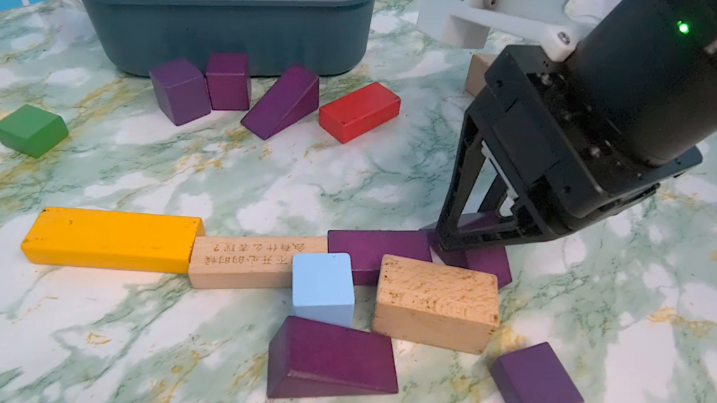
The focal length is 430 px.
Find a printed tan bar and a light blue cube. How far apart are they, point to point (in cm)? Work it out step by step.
Printed tan bar: pixel (251, 260), depth ≈ 23.4 cm
Light blue cube: pixel (322, 291), depth ≈ 20.8 cm
Difference across the image ≈ 4.3 cm
Depth difference = 23.4 - 20.8 = 2.6 cm
Total distance = sqrt(difference across the image^2 + depth difference^2) = sqrt(4.3^2 + 2.6^2) = 5.0 cm
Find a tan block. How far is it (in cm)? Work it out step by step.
Pixel: (434, 301)
Edges: (377, 293), (499, 317)
Size in the image = sqrt((499 - 377)^2 + (317 - 293)^2) = 124 px
Real size ≈ 5.9 cm
Distance from the camera = focal length * real size / size in the image = 430 * 5.9 / 124 = 20.5 cm
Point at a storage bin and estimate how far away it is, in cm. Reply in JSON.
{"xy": [229, 30], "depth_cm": 32.5}
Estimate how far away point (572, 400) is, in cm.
19.9
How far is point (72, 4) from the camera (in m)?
0.427
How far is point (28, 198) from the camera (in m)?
0.271
